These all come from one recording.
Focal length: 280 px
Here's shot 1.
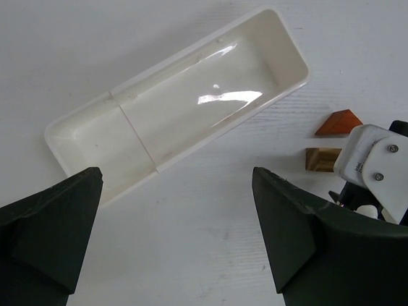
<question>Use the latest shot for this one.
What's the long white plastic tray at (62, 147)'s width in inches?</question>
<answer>3.8 inches</answer>
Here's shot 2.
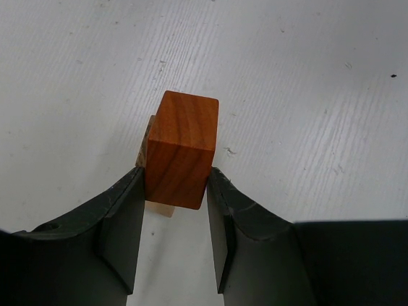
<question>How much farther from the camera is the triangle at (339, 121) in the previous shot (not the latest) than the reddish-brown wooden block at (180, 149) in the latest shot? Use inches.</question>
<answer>8.7 inches</answer>
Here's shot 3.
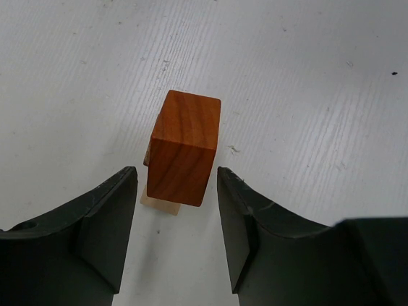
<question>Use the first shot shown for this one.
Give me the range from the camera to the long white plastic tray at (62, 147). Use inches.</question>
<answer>11.5 inches</answer>
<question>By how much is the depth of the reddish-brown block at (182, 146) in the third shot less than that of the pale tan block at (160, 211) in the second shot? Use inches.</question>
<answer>3.8 inches</answer>
